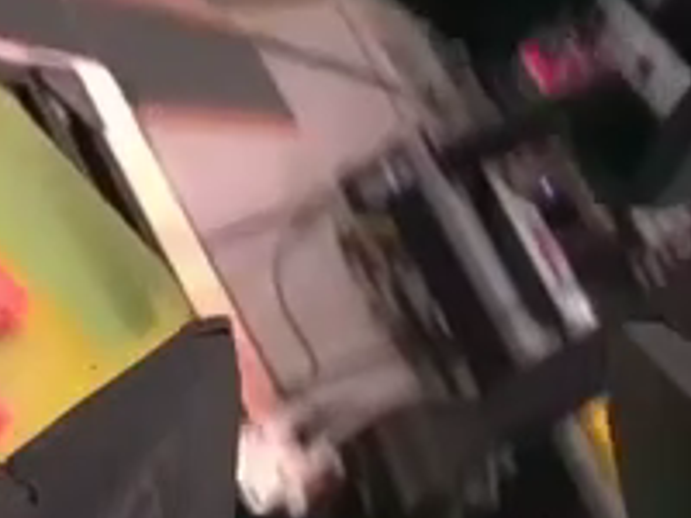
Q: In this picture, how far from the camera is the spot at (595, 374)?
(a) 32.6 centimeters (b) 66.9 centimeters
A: b
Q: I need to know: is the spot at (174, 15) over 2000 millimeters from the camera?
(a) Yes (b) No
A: a
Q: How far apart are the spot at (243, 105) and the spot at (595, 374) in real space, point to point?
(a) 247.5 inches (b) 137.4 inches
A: b
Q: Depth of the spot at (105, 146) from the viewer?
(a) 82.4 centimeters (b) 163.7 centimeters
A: a
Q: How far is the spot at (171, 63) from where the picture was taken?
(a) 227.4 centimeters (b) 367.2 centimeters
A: b
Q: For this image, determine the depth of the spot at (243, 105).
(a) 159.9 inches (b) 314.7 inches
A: a
